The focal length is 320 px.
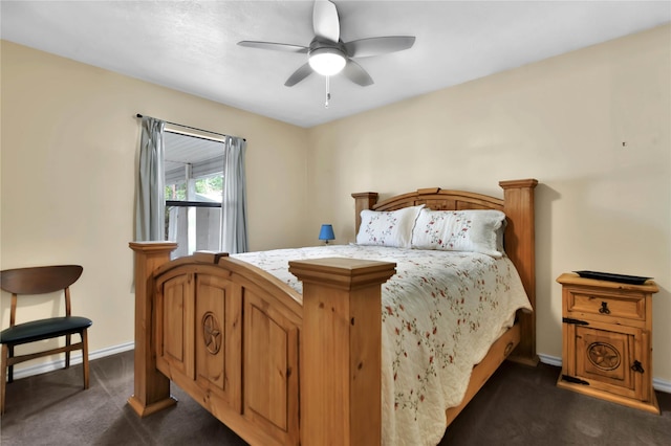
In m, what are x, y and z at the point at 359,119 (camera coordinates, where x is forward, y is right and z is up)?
(4.01, 0.30, 1.30)

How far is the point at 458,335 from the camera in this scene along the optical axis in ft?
5.05

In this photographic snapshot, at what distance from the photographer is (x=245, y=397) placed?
1.31 metres

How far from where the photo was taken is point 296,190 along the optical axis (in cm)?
450

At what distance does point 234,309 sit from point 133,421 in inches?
43.2

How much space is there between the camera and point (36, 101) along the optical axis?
2.48 meters

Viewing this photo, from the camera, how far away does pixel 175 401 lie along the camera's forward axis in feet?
6.39

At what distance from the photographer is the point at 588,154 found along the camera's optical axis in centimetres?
246

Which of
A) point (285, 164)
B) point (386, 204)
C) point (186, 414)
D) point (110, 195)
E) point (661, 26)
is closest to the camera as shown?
point (186, 414)

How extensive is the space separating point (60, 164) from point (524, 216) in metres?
3.82

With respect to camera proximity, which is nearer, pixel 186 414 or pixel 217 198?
pixel 186 414

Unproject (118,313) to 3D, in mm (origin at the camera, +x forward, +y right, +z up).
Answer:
(2861, -1949, -816)

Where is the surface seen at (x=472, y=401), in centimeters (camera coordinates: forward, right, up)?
(196, 85, -111)

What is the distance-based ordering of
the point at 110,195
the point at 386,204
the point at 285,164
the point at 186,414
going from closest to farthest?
the point at 186,414
the point at 110,195
the point at 386,204
the point at 285,164

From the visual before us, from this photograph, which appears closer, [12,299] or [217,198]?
[12,299]

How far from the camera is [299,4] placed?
1966mm

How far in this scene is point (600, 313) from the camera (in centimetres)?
207

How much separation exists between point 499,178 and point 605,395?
1758mm

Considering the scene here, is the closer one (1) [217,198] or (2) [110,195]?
(2) [110,195]

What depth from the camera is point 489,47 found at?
2.50m

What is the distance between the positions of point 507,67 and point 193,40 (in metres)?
2.63

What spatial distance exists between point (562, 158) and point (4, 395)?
419cm

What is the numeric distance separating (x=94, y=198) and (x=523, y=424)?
3539mm
